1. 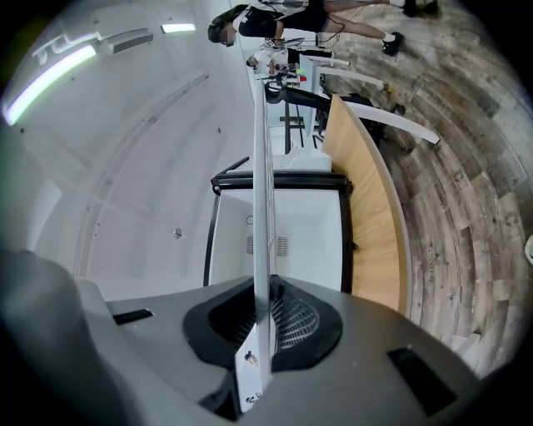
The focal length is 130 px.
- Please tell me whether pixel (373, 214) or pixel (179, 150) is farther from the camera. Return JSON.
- {"value": "pixel (179, 150)"}
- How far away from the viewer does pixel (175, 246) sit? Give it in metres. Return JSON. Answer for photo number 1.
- {"value_m": 2.51}
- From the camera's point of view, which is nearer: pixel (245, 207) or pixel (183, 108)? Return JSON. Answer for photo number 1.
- {"value": "pixel (245, 207)"}
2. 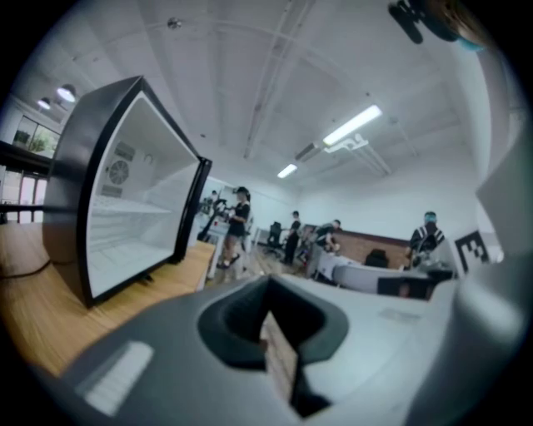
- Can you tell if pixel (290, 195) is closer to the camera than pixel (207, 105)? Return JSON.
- {"value": false}
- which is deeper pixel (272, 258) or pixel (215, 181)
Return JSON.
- {"value": "pixel (215, 181)"}
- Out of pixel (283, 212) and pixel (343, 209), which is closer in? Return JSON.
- {"value": "pixel (343, 209)"}
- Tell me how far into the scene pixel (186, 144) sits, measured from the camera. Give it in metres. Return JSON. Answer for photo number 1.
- {"value_m": 2.66}
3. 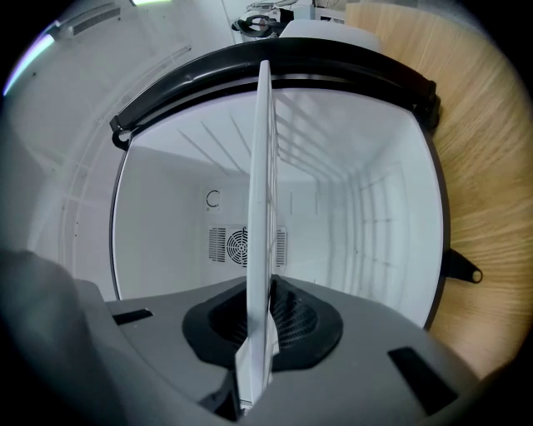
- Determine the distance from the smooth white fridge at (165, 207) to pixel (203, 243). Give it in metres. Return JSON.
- {"value_m": 0.13}
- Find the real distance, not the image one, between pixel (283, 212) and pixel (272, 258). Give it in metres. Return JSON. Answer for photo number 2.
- {"value_m": 2.37}
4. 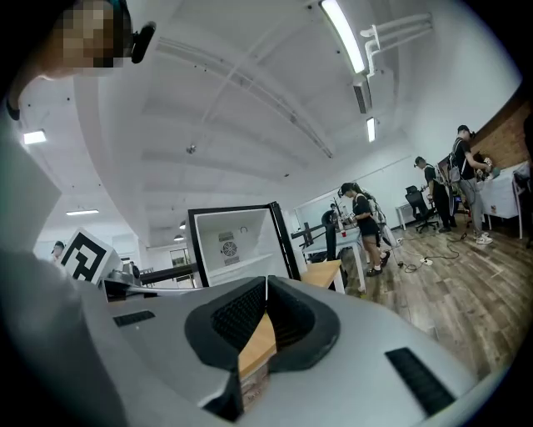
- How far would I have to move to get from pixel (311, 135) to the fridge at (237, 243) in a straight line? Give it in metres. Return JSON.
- {"value_m": 3.68}
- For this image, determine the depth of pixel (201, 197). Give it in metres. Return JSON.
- {"value_m": 4.26}
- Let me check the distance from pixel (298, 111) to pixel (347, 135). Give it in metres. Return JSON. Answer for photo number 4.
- {"value_m": 2.19}
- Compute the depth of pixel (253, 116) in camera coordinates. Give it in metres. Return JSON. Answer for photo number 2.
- {"value_m": 2.60}
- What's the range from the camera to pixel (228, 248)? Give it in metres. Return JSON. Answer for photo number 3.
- {"value_m": 0.29}
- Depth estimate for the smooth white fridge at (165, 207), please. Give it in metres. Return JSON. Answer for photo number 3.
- {"value_m": 0.21}
